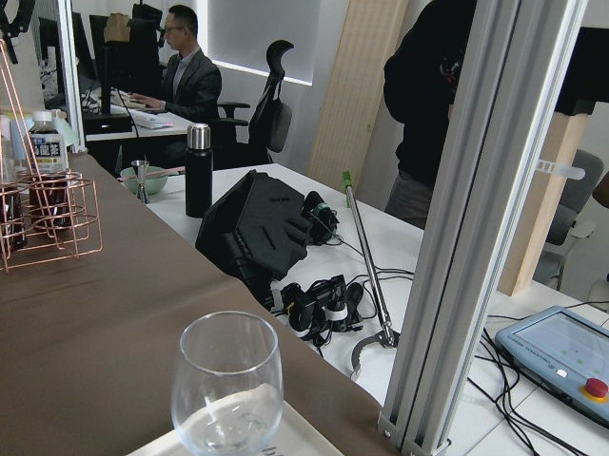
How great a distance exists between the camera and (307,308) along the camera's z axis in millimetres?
678

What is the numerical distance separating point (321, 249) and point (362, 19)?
1.908 meters

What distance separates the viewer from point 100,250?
2.530 ft

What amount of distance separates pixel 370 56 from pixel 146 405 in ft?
7.901

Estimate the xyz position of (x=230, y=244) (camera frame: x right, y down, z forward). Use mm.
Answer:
(-132, 32, 774)

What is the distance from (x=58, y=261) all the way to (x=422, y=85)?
3.322ft

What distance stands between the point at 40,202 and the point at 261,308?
44.9cm

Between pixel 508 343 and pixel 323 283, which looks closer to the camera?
pixel 323 283

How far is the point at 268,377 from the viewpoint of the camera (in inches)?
11.06

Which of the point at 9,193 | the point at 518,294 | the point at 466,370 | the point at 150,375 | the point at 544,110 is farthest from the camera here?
the point at 518,294

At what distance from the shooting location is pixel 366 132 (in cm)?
258.9

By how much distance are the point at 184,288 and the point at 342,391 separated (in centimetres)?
30.4

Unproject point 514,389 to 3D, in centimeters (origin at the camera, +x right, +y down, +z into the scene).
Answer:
(33.9, 26.4, 71.4)

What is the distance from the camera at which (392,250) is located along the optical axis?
112.9 centimetres

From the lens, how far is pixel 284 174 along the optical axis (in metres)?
1.578

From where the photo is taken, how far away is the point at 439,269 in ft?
1.246

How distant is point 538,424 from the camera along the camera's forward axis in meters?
0.652

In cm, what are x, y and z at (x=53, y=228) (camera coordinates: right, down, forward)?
(-45.0, 0.3, 78.6)

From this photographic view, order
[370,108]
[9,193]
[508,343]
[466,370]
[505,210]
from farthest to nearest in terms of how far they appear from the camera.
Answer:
[370,108] → [508,343] → [9,193] → [466,370] → [505,210]

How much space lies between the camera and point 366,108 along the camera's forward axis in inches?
101.18

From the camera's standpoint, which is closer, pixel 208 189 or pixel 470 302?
pixel 470 302

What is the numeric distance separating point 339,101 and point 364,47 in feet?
1.104
